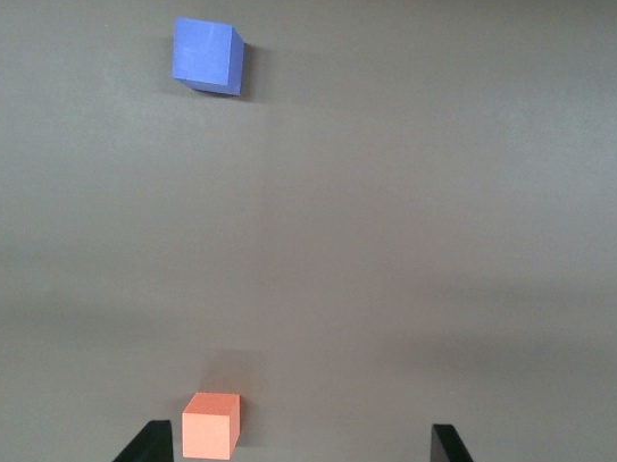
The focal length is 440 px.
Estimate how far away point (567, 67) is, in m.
0.518
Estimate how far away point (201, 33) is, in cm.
45.6
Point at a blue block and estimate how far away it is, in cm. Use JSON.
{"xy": [209, 48], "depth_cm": 46.0}
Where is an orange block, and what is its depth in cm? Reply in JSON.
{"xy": [211, 414], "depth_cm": 55.3}
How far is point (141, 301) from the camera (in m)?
0.579
